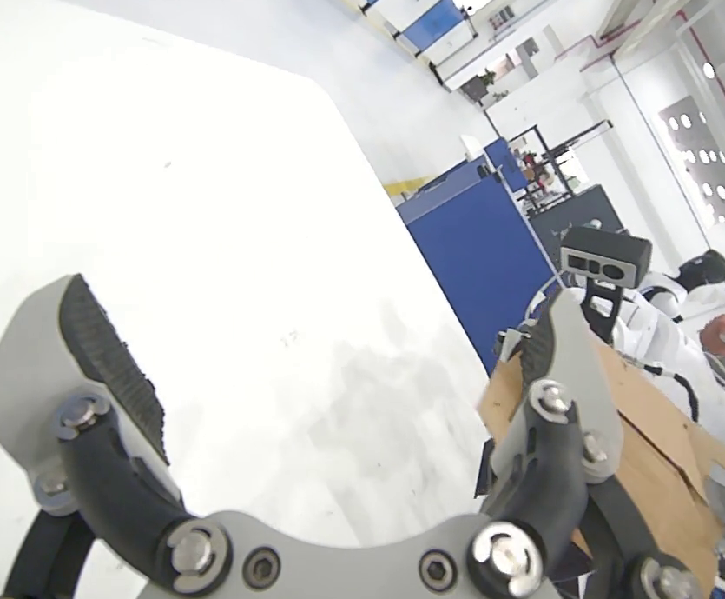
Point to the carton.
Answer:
(638, 437)

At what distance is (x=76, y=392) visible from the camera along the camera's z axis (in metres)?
0.074

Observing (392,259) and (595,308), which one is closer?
(595,308)

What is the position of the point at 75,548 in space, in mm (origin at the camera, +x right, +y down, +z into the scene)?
(-54, 47, 75)

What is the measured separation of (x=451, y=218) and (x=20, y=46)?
1.067 m

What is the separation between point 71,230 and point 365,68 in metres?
3.985

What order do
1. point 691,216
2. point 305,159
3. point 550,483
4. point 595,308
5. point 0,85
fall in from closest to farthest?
1. point 550,483
2. point 0,85
3. point 595,308
4. point 305,159
5. point 691,216

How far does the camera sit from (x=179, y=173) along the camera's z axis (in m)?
0.317

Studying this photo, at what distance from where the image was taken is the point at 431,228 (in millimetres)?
1219

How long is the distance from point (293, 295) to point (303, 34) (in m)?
2.943

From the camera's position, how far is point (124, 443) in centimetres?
7.4

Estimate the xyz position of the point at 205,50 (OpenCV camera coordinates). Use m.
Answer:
(-0.168, -0.266, 0.419)

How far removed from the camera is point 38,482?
0.070 metres

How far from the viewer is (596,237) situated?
35.9 cm

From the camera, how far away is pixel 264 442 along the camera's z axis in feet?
0.924

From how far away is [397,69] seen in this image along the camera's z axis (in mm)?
4761

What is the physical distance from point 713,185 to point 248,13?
7225 millimetres
